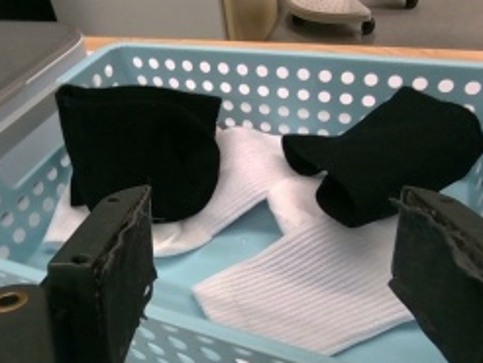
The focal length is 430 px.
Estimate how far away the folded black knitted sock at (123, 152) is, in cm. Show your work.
Actual size: about 9.5 cm
Edge pixels: (67, 151), (217, 156)
Size in the image = sqrt((217 - 67)^2 + (156 - 151)^2) = 150 px
Depth = focal length * actual size / size in the image = 430 * 9.5 / 150 = 27.2 cm
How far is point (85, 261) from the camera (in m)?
0.07
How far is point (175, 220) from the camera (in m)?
0.28
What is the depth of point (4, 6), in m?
1.47
